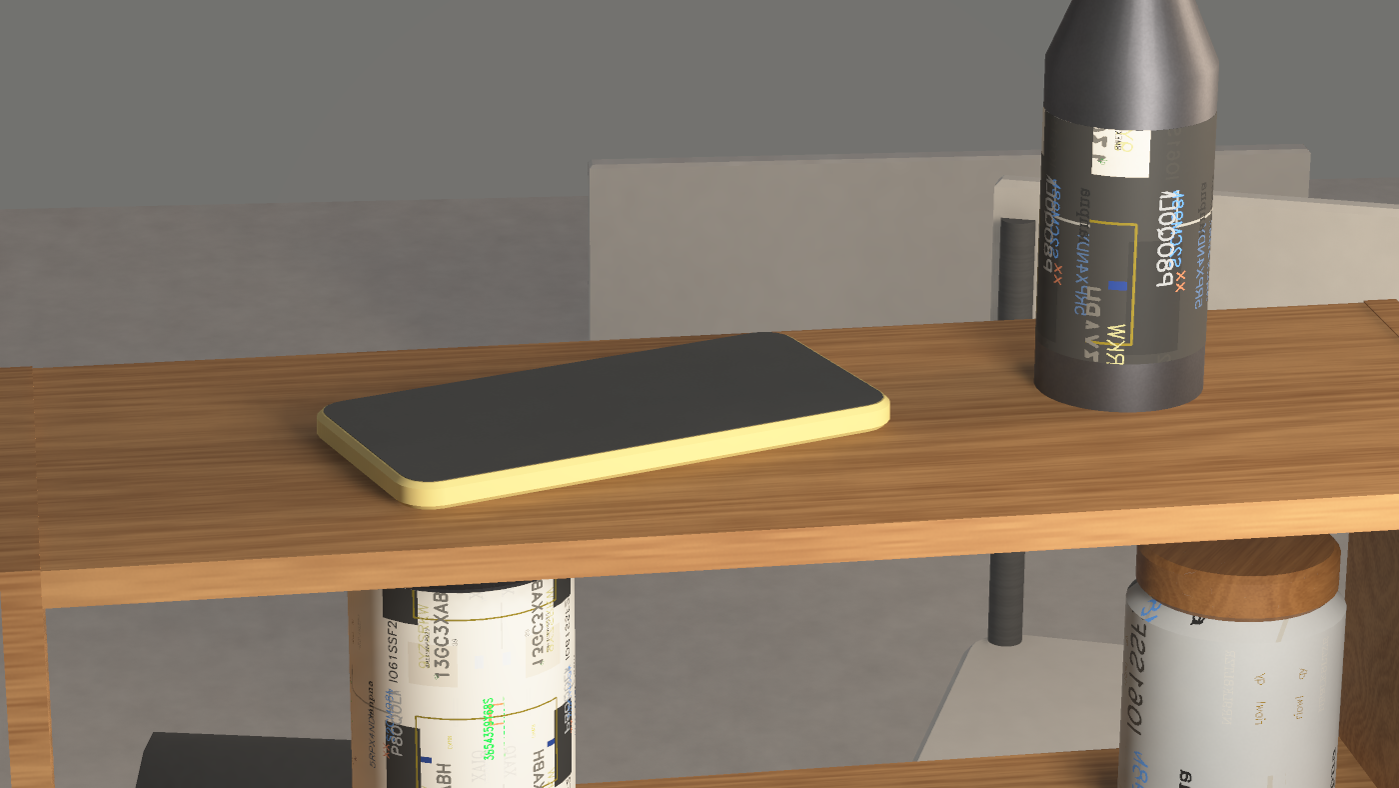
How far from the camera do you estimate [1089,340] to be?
120.7 cm

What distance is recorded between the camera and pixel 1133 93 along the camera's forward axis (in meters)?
1.179

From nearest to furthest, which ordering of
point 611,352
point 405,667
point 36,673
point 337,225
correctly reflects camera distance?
point 36,673
point 405,667
point 611,352
point 337,225

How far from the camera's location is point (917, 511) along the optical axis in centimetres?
113.6

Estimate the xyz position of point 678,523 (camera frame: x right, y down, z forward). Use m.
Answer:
(-0.006, 0.035, 1.127)

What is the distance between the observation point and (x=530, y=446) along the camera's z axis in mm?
1159

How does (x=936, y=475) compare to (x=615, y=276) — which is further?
(x=615, y=276)

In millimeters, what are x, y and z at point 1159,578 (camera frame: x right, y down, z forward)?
(140, 56, 1251)

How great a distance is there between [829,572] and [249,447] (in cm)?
354.0

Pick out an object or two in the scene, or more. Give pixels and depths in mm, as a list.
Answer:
- phone (599, 419): 1180 mm

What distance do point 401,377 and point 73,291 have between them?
4.475 meters

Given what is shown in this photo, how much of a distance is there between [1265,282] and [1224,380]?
78.32 inches

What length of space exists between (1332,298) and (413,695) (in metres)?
2.104

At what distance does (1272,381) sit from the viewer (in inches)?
48.73

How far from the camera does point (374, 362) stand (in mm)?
1250

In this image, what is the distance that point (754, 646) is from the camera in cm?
450.3

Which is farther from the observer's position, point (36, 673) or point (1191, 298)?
point (1191, 298)

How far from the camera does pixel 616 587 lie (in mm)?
4659
